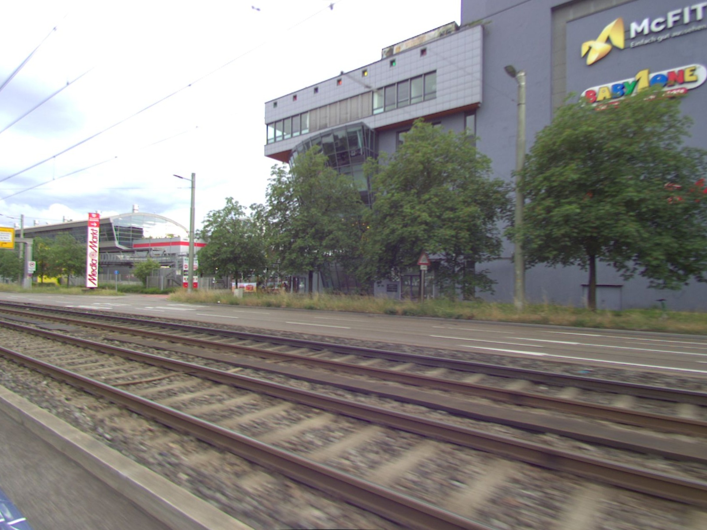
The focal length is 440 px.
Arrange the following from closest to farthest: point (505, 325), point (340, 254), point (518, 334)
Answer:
1. point (518, 334)
2. point (505, 325)
3. point (340, 254)

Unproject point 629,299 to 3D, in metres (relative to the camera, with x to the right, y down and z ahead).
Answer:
(17.32, 2.11, 28.76)

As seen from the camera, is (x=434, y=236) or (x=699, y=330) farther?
(x=434, y=236)

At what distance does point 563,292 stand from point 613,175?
1527cm

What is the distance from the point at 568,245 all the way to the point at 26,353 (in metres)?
17.4

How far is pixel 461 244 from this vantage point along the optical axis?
21.1m

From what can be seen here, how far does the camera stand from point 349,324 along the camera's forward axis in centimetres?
1739

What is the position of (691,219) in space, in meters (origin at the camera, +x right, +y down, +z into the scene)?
(13.02, -1.71, 17.73)

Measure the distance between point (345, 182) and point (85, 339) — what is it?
2127cm

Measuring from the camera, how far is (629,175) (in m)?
16.9

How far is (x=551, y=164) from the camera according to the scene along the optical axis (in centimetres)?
1959

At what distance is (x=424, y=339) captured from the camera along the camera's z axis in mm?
11972

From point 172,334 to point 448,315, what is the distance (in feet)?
39.0

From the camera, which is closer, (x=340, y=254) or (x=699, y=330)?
(x=699, y=330)

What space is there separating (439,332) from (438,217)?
973 centimetres

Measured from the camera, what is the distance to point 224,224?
34.9 m

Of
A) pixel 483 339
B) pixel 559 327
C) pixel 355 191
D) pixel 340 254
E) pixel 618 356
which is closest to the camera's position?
pixel 618 356

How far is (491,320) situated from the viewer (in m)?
18.6

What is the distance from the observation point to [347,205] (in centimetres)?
2914

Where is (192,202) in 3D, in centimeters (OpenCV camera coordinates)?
(-1496, -570, 4021)

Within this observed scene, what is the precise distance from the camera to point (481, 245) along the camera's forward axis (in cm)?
2178

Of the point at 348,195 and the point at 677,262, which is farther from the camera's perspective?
the point at 348,195

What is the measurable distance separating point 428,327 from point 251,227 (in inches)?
935
